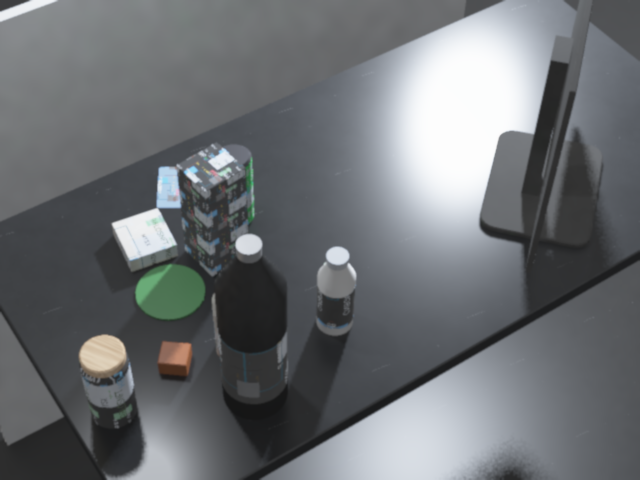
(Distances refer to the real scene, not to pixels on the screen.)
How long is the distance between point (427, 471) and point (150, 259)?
1.051 m

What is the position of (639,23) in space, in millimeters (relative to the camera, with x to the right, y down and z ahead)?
(964, -654, 3494)

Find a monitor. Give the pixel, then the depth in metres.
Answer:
(574, 170), 1.832 metres

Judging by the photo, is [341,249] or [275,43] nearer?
[341,249]

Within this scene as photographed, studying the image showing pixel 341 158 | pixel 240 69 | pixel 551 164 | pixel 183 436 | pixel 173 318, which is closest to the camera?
pixel 551 164

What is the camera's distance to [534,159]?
1739 millimetres

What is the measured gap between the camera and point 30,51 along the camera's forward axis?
184.6cm

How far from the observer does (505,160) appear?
1.843m

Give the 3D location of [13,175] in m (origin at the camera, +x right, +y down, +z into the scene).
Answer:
(-0.530, -0.112, 2.003)

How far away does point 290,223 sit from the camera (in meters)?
1.762

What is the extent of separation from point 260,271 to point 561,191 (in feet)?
2.126

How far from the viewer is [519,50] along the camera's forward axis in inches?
79.99

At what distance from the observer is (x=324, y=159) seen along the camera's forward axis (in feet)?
6.073

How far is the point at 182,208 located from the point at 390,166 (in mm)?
372

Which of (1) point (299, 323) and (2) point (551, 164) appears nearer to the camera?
(2) point (551, 164)

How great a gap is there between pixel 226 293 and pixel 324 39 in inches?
38.95

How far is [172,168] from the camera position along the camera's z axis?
1831mm

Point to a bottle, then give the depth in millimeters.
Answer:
[252, 332], 1386 millimeters

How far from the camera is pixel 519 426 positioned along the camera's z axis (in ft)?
8.457
